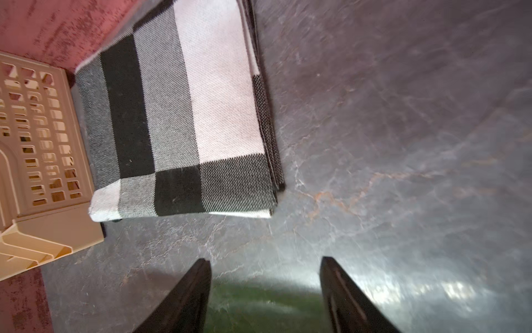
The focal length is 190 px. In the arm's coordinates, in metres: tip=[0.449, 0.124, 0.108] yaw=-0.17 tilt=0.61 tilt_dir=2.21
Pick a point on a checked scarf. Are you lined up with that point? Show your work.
Checked scarf: at (178, 115)
Going straight down, the gripper lands at: (309, 215)
Error right in the image ≈ -0.149 m
Error up in the image ≈ 0.096 m
Image right, in the arm's axes = (cos(yaw), sin(yaw)) = (cos(-0.17), sin(-0.17)) = (0.986, -0.169)
Image up, in the arm's axes = (-sin(yaw), cos(yaw)) = (0.169, 0.986)
Move = error right · image right + error up · image up = -0.149 · (0.986, -0.169) + 0.096 · (0.169, 0.986) = (-0.131, 0.120) m
Goal = tip + move = (0.449, 0.124) + (-0.131, 0.120) = (0.318, 0.244) m
Distance to move = √((-0.131)² + 0.120²) = 0.178 m
Lined up (within 0.02 m)? 0.178 ≥ 0.02, so no
